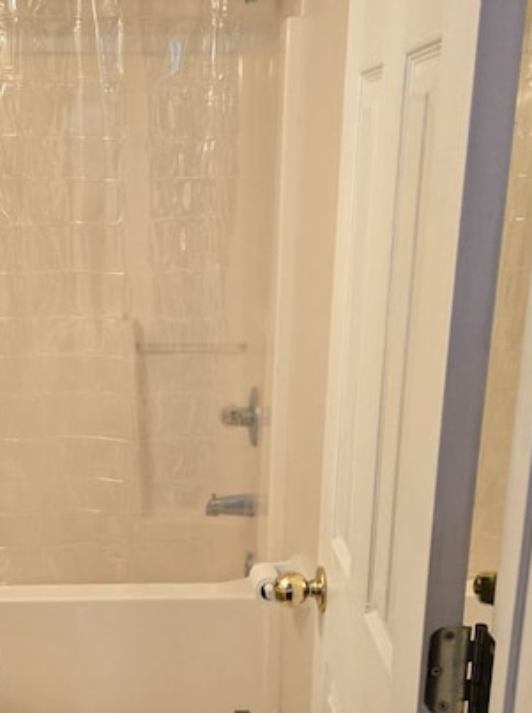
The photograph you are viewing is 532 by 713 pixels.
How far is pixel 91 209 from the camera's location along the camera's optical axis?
9.50ft

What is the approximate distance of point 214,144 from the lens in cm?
289

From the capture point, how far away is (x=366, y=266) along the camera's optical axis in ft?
4.27

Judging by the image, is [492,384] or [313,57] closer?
[492,384]

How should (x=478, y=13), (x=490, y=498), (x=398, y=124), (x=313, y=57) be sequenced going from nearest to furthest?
(x=478, y=13)
(x=398, y=124)
(x=490, y=498)
(x=313, y=57)

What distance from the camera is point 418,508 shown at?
101cm

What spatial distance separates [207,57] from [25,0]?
511 mm

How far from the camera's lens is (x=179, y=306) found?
2971 mm

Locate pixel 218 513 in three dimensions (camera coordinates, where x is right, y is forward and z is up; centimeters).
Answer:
(-14, 308, -48)

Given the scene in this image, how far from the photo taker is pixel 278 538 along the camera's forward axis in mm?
2779

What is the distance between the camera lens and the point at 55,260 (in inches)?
115

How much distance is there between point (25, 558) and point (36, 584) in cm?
15

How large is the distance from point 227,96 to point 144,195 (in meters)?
0.35

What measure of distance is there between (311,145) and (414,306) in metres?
1.51

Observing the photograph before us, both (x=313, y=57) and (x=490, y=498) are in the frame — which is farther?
(x=313, y=57)

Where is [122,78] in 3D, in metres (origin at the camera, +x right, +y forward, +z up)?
(-0.40, 2.87, 0.75)

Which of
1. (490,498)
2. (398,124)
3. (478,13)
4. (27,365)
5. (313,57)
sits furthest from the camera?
(27,365)

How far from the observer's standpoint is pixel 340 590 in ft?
4.53

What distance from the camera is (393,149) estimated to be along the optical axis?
1.18 metres

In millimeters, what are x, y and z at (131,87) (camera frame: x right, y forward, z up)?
(-377, 2897, 737)

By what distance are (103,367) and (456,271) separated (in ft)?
7.14

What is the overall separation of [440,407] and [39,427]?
2224 mm

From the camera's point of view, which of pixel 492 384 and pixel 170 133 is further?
pixel 170 133
